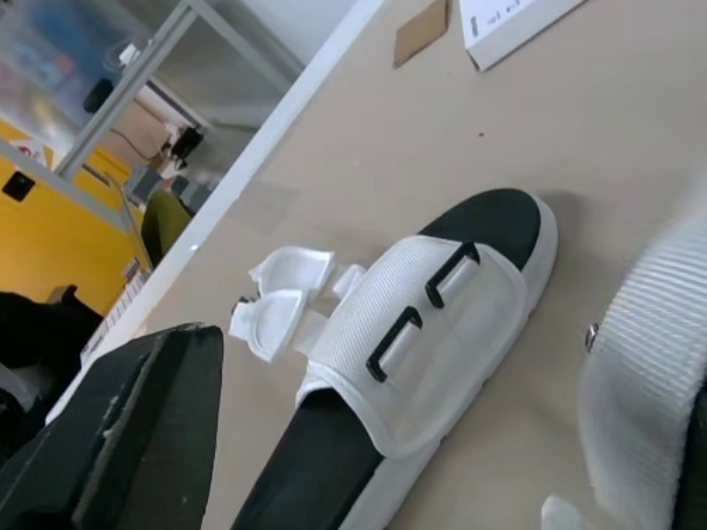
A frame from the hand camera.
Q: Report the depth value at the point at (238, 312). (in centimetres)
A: 38.2 centimetres
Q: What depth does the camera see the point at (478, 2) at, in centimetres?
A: 46.4 centimetres
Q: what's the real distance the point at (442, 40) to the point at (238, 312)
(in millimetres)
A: 347 millimetres
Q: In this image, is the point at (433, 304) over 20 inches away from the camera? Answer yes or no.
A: No
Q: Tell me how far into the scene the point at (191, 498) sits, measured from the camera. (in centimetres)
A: 7.9 centimetres
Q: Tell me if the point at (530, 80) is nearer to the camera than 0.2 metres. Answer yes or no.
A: No
